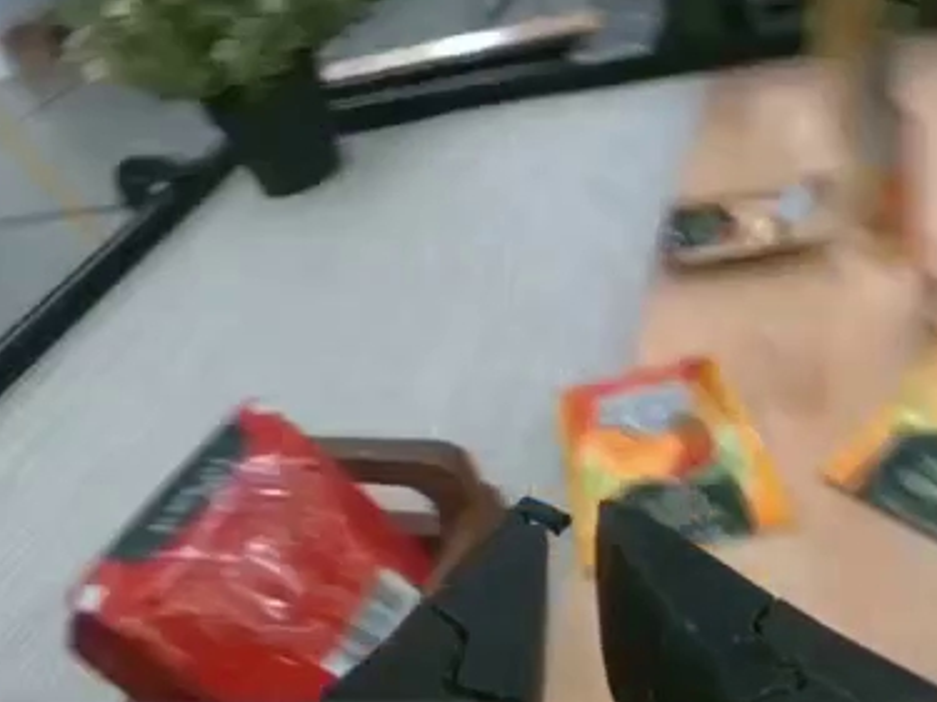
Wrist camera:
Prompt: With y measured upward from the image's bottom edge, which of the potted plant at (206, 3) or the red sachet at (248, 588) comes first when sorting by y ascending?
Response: the red sachet

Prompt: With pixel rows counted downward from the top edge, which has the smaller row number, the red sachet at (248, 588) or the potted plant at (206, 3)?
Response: the potted plant

